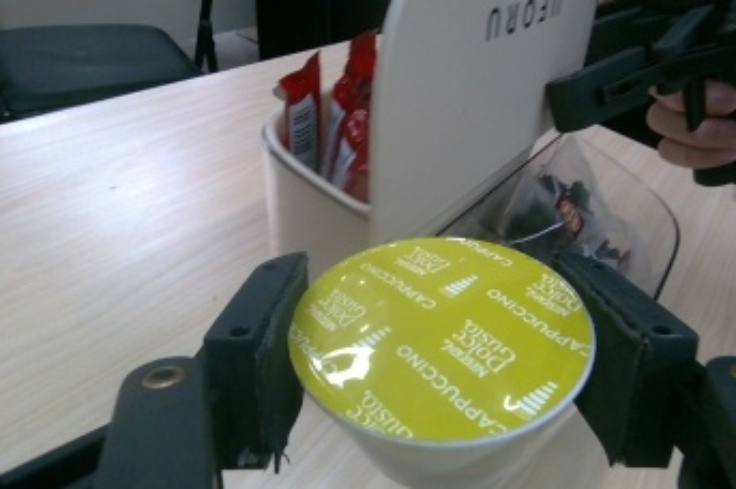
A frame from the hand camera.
The round yellow-green foil-lidded coffee capsule at (443, 327) measures 4.7 cm across.
From where the picture was taken, the round yellow-green foil-lidded coffee capsule at (443, 327) is about 7.3 cm away.
